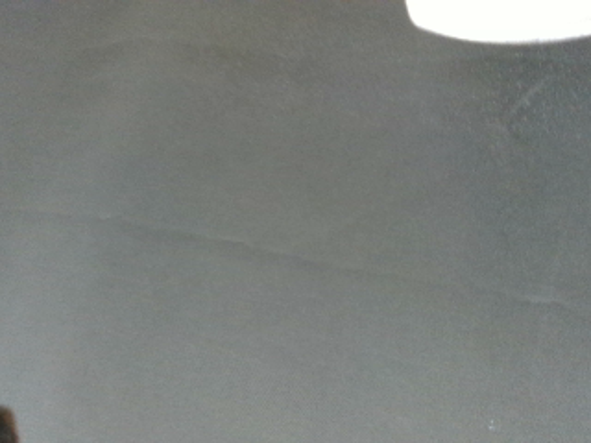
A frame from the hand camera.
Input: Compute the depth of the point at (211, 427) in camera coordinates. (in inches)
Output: approx. 14 inches
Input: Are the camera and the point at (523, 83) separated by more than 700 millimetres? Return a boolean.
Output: false
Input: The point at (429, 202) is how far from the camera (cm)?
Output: approx. 34 centimetres
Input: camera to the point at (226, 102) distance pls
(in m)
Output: approx. 0.40 metres
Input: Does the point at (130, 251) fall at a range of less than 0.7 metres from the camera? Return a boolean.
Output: true
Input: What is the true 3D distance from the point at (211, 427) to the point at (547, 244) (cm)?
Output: approx. 22 centimetres
